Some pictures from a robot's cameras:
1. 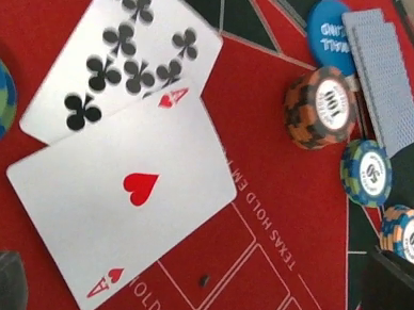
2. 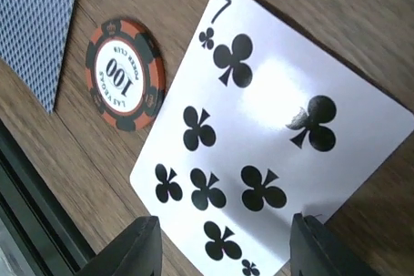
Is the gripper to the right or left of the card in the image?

left

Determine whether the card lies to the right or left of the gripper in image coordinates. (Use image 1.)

left

